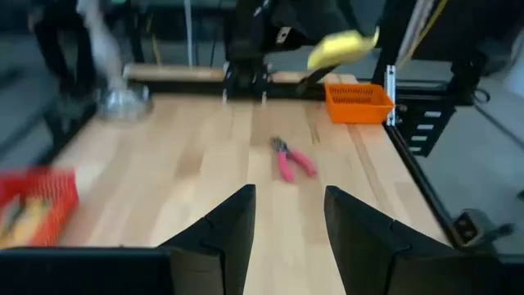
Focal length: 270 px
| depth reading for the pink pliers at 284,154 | 55.0 cm |
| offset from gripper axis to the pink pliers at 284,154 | 3.0 cm right / 14.0 cm down |
